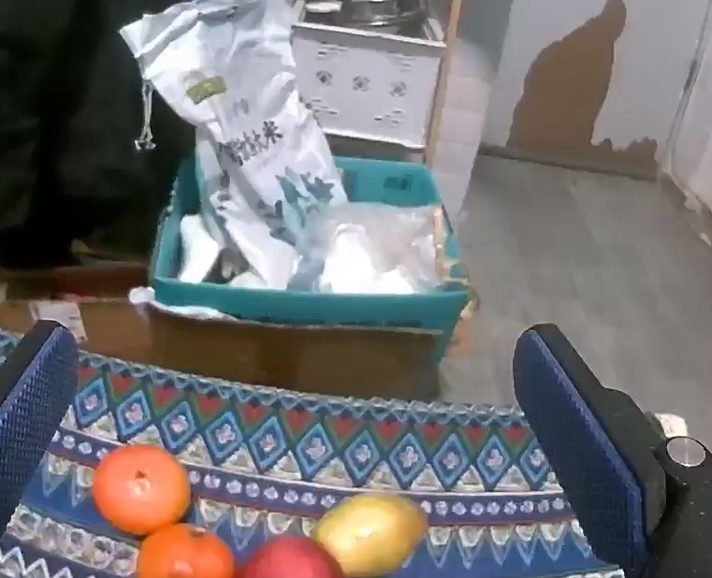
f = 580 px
Point 631,510 lies at roughly 7.4 cm from the camera.
Of point 26,64 and point 701,64, the one farther from the camera is point 701,64.
Between point 705,373 and point 53,368, the lens is nearest to point 53,368.
From the viewpoint of this photo, point 603,99 is 163.0 cm away.
distance from point 701,64 to point 53,368 is roughly 196.5 cm
Point 685,382 has a depth from the camera of 109.5 cm.
